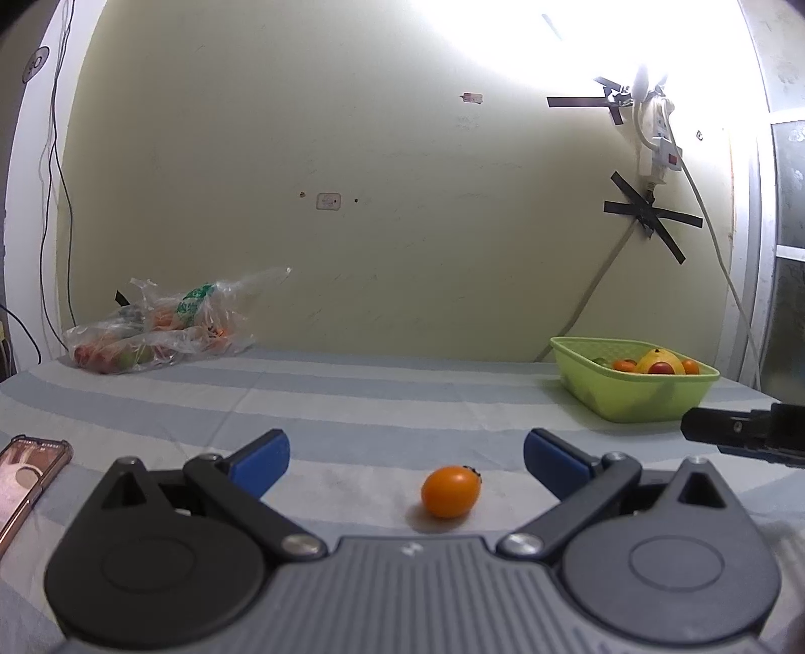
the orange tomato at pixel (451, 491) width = 0.033m
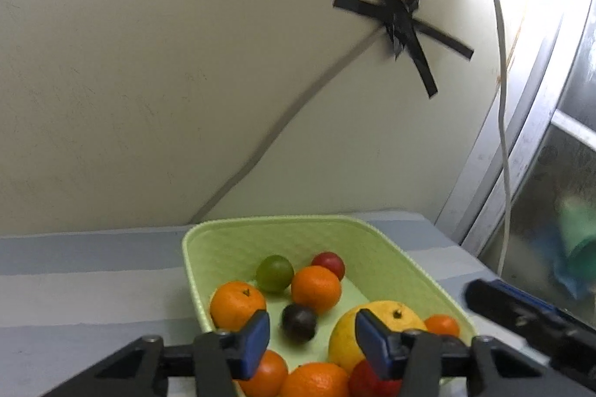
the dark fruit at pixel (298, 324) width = 0.026m
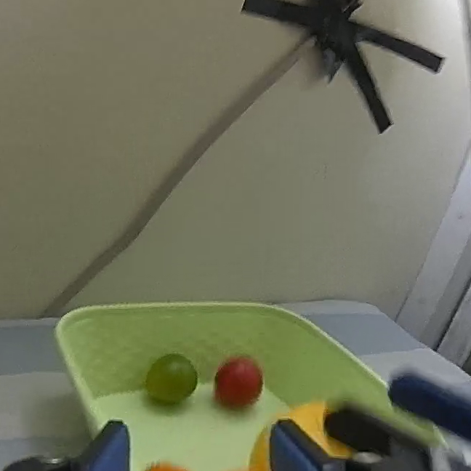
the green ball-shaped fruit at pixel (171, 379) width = 0.034m
